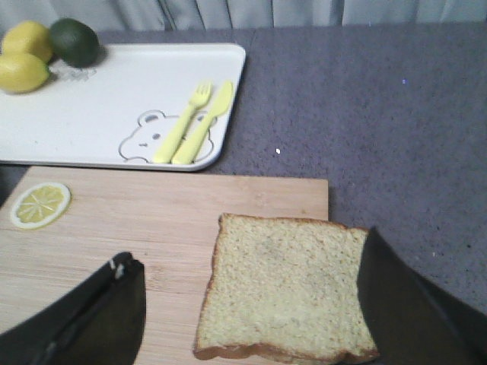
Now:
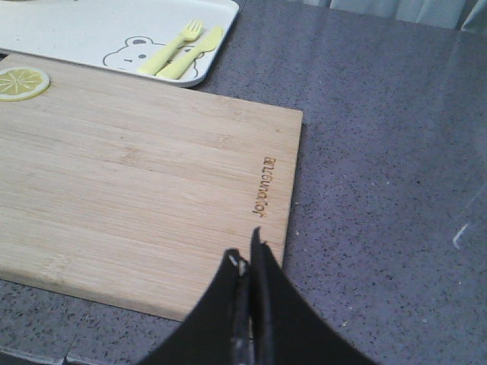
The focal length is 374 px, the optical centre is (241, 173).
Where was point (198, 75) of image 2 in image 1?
[213, 150]
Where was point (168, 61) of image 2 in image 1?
[183, 138]
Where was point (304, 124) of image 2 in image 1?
[332, 189]
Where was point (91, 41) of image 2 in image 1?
[105, 128]
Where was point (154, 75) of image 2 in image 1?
[170, 163]
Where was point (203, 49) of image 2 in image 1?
[216, 113]
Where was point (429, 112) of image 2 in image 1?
[471, 145]
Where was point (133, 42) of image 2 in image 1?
[145, 120]
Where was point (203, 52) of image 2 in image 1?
[216, 117]
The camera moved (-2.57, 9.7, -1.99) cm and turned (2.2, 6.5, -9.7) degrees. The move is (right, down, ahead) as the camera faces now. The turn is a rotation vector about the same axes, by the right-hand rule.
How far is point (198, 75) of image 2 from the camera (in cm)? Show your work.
Match in image 1: (213, 150)
Lens distortion: small
Without the rotation = (213, 150) rotated by (-2.2, -6.5, 9.7) degrees = (173, 156)
Parallax in y = 156 - 75 = 81 px
Pixels from centre = 156 - 173 = -17 px
Depth = (focal length · move down - pixels from centre · move ahead) / parallax = (374 · 9.7 - (-17) · (-1.99)) / 81 = (3627.8 - 33.83) / 81 = 3593.97 / 81 = 44.4 cm
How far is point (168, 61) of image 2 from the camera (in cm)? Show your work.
Match in image 1: (183, 138)
Lens distortion: small
Without the rotation = (183, 138) rotated by (-2.2, -6.5, 9.7) degrees = (145, 139)
Parallax in y = 139 - 61 = 78 px
Pixels from centre = 139 - 173 = -34 px
Depth = (focal length · move down - pixels from centre · move ahead) / parallax = (374 · 9.7 - (-34) · (-1.99)) / 78 = (3627.8 - 67.66) / 78 = 3560.14 / 78 = 45.6 cm
